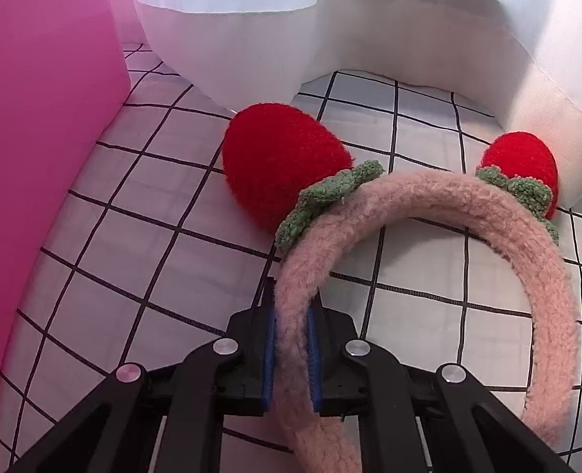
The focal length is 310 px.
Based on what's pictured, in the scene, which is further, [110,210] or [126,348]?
[110,210]

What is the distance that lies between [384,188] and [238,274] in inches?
2.84

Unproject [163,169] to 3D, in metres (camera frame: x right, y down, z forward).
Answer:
(-0.072, -0.037, 0.162)

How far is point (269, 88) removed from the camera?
0.170m

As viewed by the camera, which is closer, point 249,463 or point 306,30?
point 249,463

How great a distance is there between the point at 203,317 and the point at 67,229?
9.6cm

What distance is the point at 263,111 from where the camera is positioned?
13.4cm

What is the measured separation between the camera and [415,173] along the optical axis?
124 millimetres

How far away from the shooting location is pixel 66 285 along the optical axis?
12.9cm

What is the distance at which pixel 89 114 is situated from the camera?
150mm

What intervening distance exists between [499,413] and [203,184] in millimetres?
157

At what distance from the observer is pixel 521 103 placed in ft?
0.482

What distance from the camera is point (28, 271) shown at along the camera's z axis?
12.3cm

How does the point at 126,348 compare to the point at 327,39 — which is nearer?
the point at 126,348

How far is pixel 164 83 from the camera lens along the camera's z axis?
0.199 meters

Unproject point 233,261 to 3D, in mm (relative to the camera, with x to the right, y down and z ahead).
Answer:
(-26, 12, 139)

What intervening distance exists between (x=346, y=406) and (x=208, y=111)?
180mm

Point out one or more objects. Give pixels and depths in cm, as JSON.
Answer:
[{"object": "pink headband", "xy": [484, 213], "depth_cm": 12.8}]
